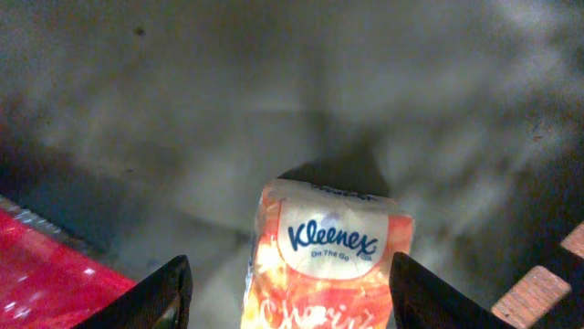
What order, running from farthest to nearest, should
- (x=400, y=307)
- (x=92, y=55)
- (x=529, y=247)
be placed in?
(x=529, y=247) → (x=92, y=55) → (x=400, y=307)

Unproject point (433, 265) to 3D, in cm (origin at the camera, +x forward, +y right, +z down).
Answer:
(12.8, 6.1, 4.4)

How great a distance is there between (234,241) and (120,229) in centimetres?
4.6

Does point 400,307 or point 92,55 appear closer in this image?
point 400,307

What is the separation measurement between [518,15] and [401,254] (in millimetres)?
97

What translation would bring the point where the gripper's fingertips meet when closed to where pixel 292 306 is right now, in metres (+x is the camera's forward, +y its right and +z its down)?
(0.002, 0.001, 0.013)

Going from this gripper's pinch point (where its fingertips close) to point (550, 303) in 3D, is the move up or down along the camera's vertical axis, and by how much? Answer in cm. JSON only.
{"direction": "down", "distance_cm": 1.8}

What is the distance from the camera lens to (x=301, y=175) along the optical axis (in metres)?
0.117

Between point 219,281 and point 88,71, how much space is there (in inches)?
3.76

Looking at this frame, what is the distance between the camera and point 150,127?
0.364 feet

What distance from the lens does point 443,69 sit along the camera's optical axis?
0.363 ft

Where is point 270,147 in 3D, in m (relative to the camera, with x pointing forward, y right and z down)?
(0.114, -0.009, -0.007)

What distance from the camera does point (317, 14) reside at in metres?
0.105

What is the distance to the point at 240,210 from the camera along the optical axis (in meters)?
0.120

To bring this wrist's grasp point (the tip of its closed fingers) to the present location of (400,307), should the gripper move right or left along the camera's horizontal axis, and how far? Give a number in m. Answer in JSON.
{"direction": "right", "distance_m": 0.030}

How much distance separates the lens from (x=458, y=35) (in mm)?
108

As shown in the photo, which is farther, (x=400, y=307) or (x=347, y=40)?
(x=347, y=40)

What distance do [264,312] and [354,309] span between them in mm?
30

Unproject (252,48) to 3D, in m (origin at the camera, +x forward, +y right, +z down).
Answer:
(0.106, -0.015, -0.042)

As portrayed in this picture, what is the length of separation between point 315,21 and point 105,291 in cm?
13.2

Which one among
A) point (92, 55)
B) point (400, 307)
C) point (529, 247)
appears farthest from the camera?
point (529, 247)

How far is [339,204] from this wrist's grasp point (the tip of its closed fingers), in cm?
2.6

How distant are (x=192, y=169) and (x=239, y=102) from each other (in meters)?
0.032

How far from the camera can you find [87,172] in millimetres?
114

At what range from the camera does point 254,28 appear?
10.5 centimetres

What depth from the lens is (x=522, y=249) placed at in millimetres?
125
